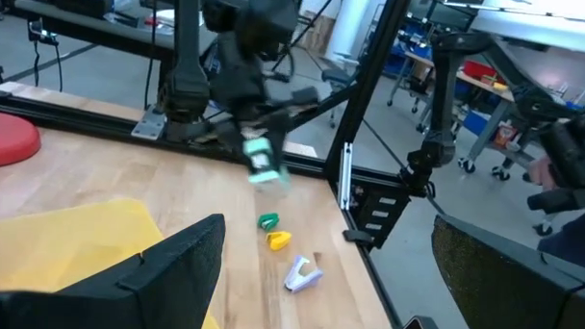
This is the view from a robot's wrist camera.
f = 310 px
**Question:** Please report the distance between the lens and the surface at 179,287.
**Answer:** Around 0.08 metres

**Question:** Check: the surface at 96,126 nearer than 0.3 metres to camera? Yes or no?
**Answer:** No

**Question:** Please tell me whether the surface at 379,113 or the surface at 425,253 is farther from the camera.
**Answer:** The surface at 379,113

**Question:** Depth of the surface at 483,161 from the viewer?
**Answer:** Around 4.63 metres

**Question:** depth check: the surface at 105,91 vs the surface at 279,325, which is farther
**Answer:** The surface at 105,91

